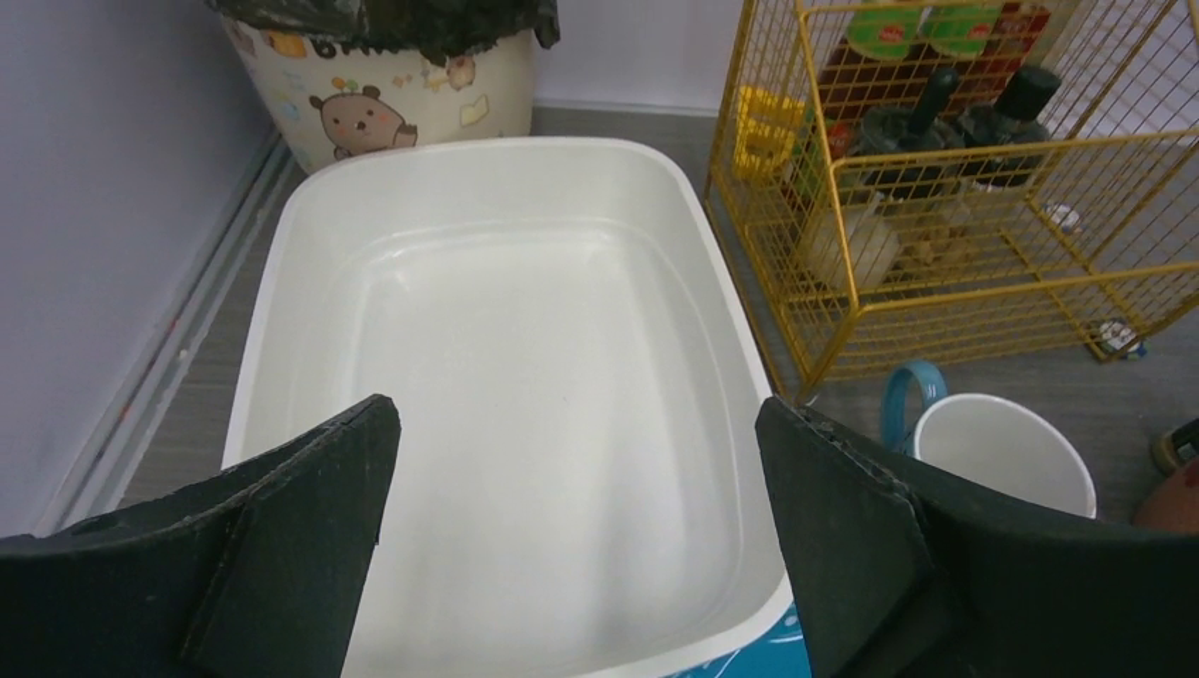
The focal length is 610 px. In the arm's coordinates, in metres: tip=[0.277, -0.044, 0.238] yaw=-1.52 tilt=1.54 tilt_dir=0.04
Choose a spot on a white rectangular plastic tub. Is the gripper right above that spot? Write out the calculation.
White rectangular plastic tub: pixel (496, 288)
Spot straight below the gripper: (576, 633)
Offset right in the image ≈ -0.064 m
Offset up in the image ≈ 0.240 m
Image right, in the arm's axes = (cos(yaw), sin(yaw)) = (cos(-1.52), sin(-1.52)) = (0.051, -0.999)
Image up, in the arm's axes = (-sin(yaw), cos(yaw)) = (0.999, 0.051)
Move = offset right × image right + offset up × image up = -0.064 × (0.051, -0.999) + 0.240 × (0.999, 0.051) = (0.236, 0.076) m
New position = tip + move = (0.277, -0.044) + (0.236, 0.076) = (0.513, 0.032) m
Length of the move = √(0.236² + 0.076²) = 0.248 m
Lined up (within 0.02 m)? 0.248 ≥ 0.02, so no
